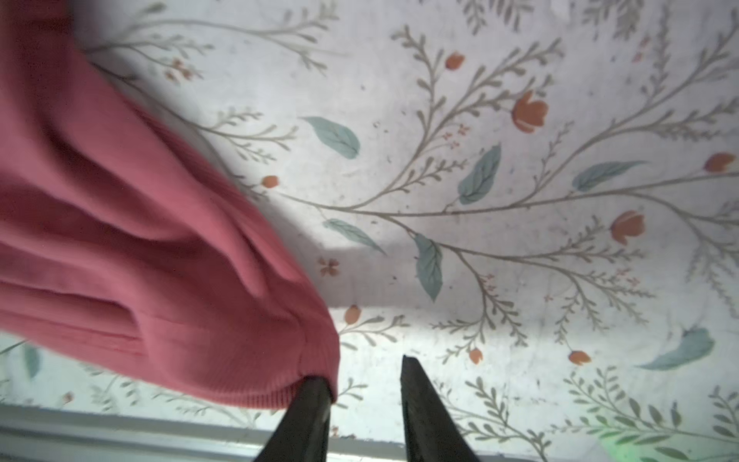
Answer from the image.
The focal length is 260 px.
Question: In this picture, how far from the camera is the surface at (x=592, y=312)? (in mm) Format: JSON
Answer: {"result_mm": 109}

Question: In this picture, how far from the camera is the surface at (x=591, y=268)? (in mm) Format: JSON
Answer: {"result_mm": 105}

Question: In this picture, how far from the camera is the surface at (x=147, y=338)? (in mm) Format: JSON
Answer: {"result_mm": 110}

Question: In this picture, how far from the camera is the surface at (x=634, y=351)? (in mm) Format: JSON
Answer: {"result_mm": 110}

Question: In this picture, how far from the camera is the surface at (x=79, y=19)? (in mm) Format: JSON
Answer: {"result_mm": 109}

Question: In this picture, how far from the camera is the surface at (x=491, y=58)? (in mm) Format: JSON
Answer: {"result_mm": 92}

